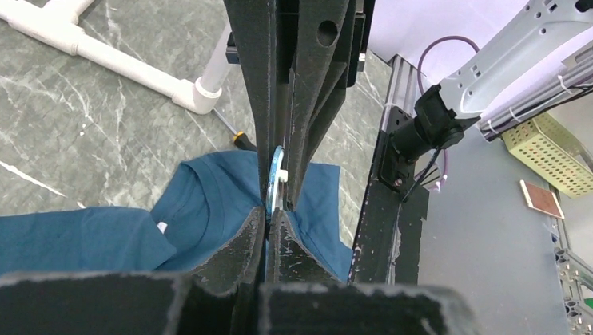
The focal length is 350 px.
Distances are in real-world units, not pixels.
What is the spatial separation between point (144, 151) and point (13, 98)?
0.451 feet

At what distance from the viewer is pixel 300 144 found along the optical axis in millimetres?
152

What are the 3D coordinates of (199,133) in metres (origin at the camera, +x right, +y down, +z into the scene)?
(-0.126, -0.044, 0.444)

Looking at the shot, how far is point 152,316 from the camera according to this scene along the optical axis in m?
0.031

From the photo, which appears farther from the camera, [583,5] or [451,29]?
[451,29]

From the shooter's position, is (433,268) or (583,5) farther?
(433,268)

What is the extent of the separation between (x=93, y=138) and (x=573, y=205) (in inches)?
44.47

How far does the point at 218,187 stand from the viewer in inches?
16.19

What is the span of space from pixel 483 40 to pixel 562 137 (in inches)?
17.75

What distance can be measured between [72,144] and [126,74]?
113 mm

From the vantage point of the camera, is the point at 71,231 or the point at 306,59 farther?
the point at 71,231

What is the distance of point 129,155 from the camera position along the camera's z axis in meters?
0.384

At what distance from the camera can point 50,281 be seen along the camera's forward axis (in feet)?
0.107

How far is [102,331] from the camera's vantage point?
3.0 centimetres

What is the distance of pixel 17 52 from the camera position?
372mm

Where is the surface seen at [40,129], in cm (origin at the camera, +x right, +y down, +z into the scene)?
(-26.6, -3.9, 34.7)

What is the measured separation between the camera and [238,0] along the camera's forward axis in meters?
0.135
